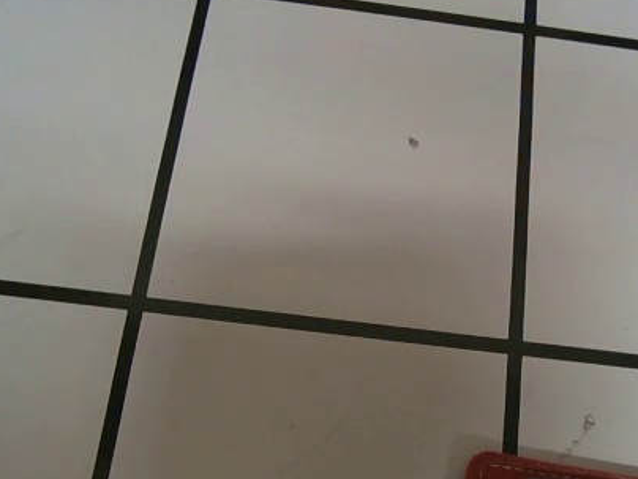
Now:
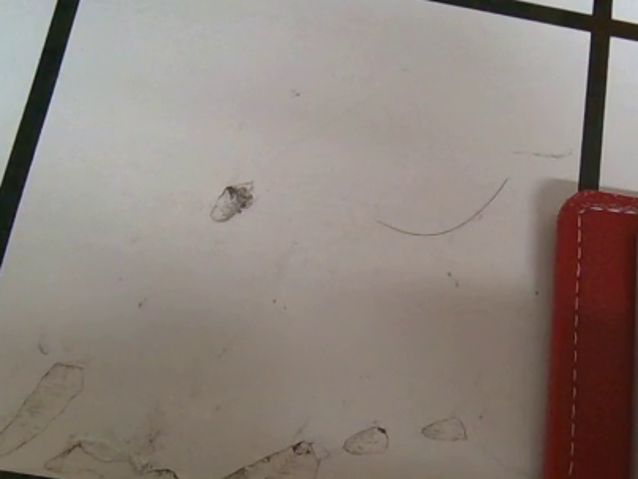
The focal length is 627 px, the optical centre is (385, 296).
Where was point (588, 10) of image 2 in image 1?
[505, 336]
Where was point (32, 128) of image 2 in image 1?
[102, 469]
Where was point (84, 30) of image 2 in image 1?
[136, 387]
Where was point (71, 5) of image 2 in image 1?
[125, 367]
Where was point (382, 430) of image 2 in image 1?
out of view
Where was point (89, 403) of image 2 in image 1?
out of view
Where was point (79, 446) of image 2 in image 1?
out of view
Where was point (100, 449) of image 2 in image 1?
out of view
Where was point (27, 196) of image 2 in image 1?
out of view
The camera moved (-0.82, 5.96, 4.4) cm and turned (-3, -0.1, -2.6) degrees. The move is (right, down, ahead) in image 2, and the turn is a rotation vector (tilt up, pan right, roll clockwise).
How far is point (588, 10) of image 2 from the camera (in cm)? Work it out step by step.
Same point in image 1: (505, 336)
Lens distortion: small
Without the rotation = (505, 336) rotated by (3, 0.1, 2.6) degrees = (505, 309)
Disparity in y = 309 − 10 = 299 px
Pixels from centre = 309 − 296 = 13 px
Depth = (focal length × move down − pixels from centre × move ahead) ÷ disparity = (627 × 5.96 − 13 × 4.4) ÷ 299 = (3736.92 − 57.2) ÷ 299 = 3679.72 ÷ 299 = 12.3 cm
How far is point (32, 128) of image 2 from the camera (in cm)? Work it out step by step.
Same point in image 1: (102, 469)
Lens distortion: small
Without the rotation = (102, 469) rotated by (3, 0.1, 2.6) degrees = (100, 421)
Disparity in y = 421 − 128 = 293 px
Pixels from centre = 421 − 296 = 125 px
Depth = (focal length × move down − pixels from centre × move ahead) ÷ disparity = (627 × 5.96 − 125 × 4.4) ÷ 293 = (3736.92 − 550) ÷ 293 = 3186.92 ÷ 293 = 10.9 cm
